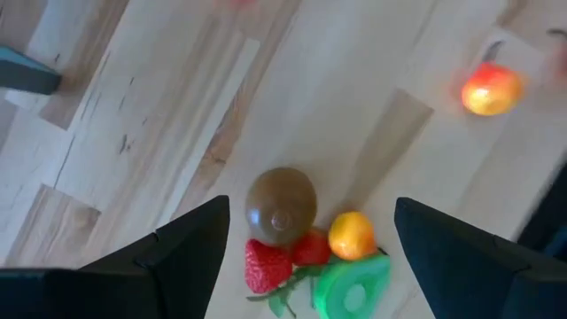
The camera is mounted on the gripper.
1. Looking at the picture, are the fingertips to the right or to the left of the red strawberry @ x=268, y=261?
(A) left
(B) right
B
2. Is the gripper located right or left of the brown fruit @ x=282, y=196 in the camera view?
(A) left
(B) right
B
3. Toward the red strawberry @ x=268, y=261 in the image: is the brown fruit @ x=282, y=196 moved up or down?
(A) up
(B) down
B
